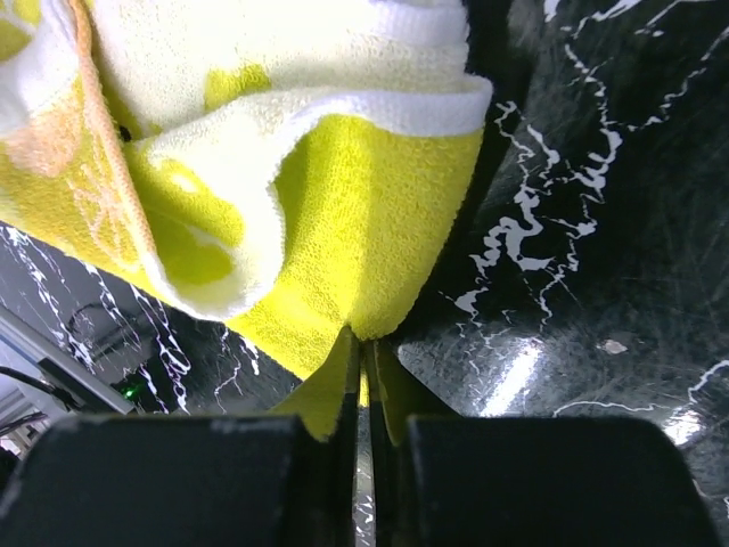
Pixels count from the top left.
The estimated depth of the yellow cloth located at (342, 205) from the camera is 10.7 centimeters.
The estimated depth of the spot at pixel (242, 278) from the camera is 13.0 centimeters.
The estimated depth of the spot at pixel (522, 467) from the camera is 3.1 centimeters.
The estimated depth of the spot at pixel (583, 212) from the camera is 9.2 centimeters.
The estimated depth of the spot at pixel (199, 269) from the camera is 13.2 centimeters.
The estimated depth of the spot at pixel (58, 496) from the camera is 3.0 centimeters.
